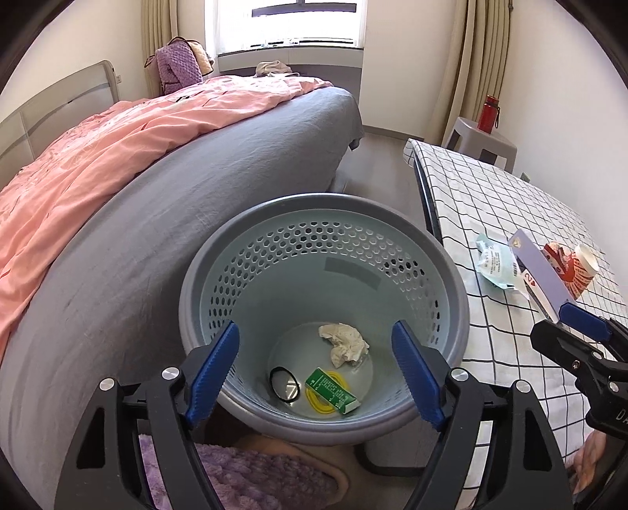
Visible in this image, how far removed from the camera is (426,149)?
459 mm

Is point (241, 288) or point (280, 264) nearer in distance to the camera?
point (241, 288)

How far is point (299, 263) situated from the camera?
34.8cm

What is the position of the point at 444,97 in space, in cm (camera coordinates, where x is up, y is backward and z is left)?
(123.3, -124.3, -93.7)

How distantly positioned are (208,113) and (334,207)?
0.357m

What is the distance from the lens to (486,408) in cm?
5.5

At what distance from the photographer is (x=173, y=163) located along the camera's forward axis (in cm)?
31.2

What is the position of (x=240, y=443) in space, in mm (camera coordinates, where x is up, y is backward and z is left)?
(-389, -411, 166)

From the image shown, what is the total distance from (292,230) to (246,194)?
9.8 centimetres

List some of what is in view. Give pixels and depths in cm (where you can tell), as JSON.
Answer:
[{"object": "crumpled tissue", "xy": [345, 343], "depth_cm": 40.2}, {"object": "green carton", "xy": [332, 390], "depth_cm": 31.9}, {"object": "grey perforated trash basket", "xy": [251, 235], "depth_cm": 27.7}, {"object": "bed", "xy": [196, 165], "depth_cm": 31.5}, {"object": "black ring", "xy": [285, 383]}, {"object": "purple slipper", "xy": [251, 479]}]

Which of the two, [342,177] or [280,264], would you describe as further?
[342,177]

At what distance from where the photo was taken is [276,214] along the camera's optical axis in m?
0.285

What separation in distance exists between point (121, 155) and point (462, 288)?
49.3 cm

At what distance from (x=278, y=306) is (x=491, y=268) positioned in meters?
0.306

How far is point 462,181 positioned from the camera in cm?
39.4

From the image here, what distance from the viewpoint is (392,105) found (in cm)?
154.5

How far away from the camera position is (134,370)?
0.568 ft

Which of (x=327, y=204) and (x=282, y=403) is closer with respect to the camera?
(x=327, y=204)
